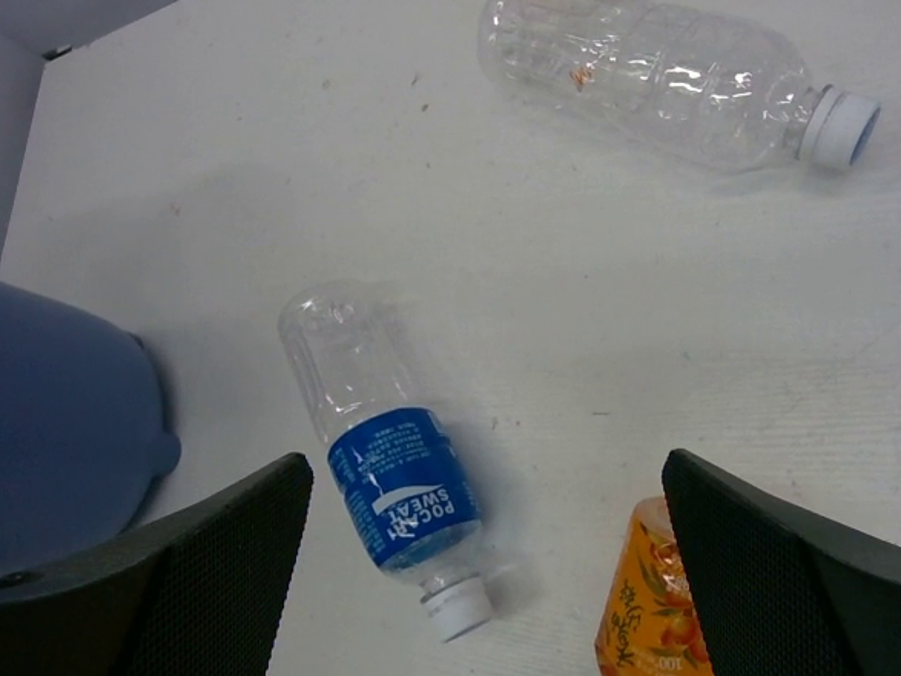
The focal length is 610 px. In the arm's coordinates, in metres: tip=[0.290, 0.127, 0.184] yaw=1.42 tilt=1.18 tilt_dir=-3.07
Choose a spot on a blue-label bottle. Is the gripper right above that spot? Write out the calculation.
Blue-label bottle: at (381, 475)
Going straight down, the gripper lands at: (657, 490)
Gap right in the picture ≈ -0.119 m
Gap up in the picture ≈ 0.007 m
Picture right, in the arm's axes = (cos(yaw), sin(yaw)) = (cos(1.42), sin(1.42)) = (0.150, 0.989)
Picture up, in the arm's axes = (-sin(yaw), cos(yaw)) = (-0.989, 0.150)
Move = gap right · picture right + gap up · picture up = -0.119 · (0.150, 0.989) + 0.007 · (-0.989, 0.150) = (-0.025, -0.117) m
New position = tip + move = (0.290, 0.127) + (-0.025, -0.117) = (0.265, 0.010) m
Distance to move = √((-0.025)² + (-0.117)²) = 0.120 m
Lined up (within 0.02 m)? 0.120 ≥ 0.02, so no
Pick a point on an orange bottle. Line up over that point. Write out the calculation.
Orange bottle: at (657, 647)
Going straight down, the gripper lands at: (657, 490)
Gap right in the picture ≈ 0.012 m
Gap up in the picture ≈ -0.061 m
Picture right, in the arm's axes = (cos(yaw), sin(yaw)) = (cos(1.42), sin(1.42)) = (0.150, 0.989)
Picture up, in the arm's axes = (-sin(yaw), cos(yaw)) = (-0.989, 0.150)
Move = gap right · picture right + gap up · picture up = 0.012 · (0.150, 0.989) + (-0.061) · (-0.989, 0.150) = (0.062, 0.003) m
New position = tip + move = (0.290, 0.127) + (0.062, 0.003) = (0.352, 0.130) m
Distance to move = √(0.062² + 0.003²) = 0.062 m
Lined up to begin with (within 0.02 m)? 0.062 ≥ 0.02, so no
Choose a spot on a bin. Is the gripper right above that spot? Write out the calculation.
Bin: at (66, 417)
Going straight down, the gripper lands at: (657, 490)
Gap right in the picture ≈ -0.355 m
Gap up in the picture ≈ 0.050 m
Picture right, in the arm's axes = (cos(yaw), sin(yaw)) = (cos(1.42), sin(1.42)) = (0.150, 0.989)
Picture up, in the arm's axes = (-sin(yaw), cos(yaw)) = (-0.989, 0.150)
Move = gap right · picture right + gap up · picture up = -0.355 · (0.150, 0.989) + 0.050 · (-0.989, 0.150) = (-0.103, -0.344) m
New position = tip + move = (0.290, 0.127) + (-0.103, -0.344) = (0.187, -0.217) m
Distance to move = √((-0.103)² + (-0.344)²) = 0.359 m
Lined up (within 0.02 m)? 0.359 ≥ 0.02, so no
